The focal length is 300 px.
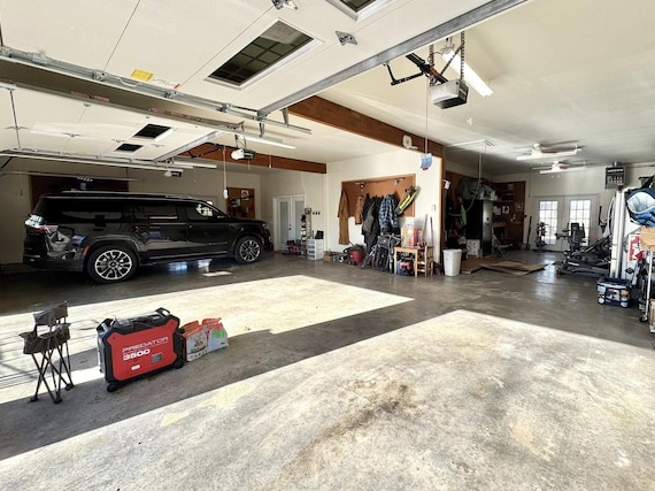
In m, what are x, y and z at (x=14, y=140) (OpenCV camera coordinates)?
(-3.82, -1.29, 3.88)

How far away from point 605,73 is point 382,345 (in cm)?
367

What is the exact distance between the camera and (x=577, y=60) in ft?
8.94

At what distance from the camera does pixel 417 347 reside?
293 cm

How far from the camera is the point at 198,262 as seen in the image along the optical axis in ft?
27.3

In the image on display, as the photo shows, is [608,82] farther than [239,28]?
Yes

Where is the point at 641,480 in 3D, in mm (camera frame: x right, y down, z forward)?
(1553, 1152, 1448)

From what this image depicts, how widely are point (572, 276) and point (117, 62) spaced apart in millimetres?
7951

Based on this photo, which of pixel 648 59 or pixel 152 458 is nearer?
pixel 152 458

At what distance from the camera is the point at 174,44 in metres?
1.75

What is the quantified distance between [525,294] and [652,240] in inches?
69.0

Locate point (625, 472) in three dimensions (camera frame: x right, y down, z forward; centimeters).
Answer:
(152, 115, 150)

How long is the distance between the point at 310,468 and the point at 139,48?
99.2 inches

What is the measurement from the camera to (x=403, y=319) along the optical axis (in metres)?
3.71

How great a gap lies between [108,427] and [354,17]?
2.78 m

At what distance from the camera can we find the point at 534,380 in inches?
91.6

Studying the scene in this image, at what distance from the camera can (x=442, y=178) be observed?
6.42 meters

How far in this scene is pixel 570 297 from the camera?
4.58m

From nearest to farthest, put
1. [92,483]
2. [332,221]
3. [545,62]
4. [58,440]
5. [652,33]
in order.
1. [92,483]
2. [58,440]
3. [652,33]
4. [545,62]
5. [332,221]

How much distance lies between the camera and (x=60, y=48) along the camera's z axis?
177 cm

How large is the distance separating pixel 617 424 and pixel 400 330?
6.01 feet

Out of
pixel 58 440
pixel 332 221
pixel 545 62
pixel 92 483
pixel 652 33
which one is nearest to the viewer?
pixel 92 483

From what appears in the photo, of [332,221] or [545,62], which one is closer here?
[545,62]
